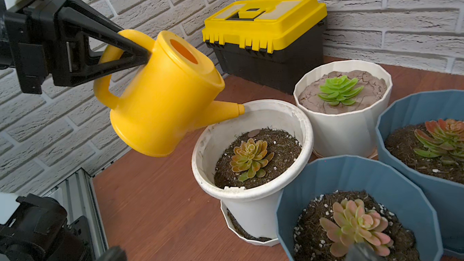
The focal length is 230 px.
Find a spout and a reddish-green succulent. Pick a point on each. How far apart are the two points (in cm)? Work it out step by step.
Spout: at (221, 110), depth ≈ 33.7 cm
Reddish-green succulent: at (455, 140), depth ≈ 24.6 cm
Offset in the image plane ≈ 26.2 cm
Depth offset = 33.7 − 24.6 = 9.1 cm
Straight-line distance = √(offset in the image plane² + depth offset²) = √(26.2² + 9.1²) = 27.7 cm
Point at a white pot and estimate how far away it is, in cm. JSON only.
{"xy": [250, 204], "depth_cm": 27.6}
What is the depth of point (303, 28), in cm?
53.1
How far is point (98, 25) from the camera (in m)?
0.23
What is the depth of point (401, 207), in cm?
23.6
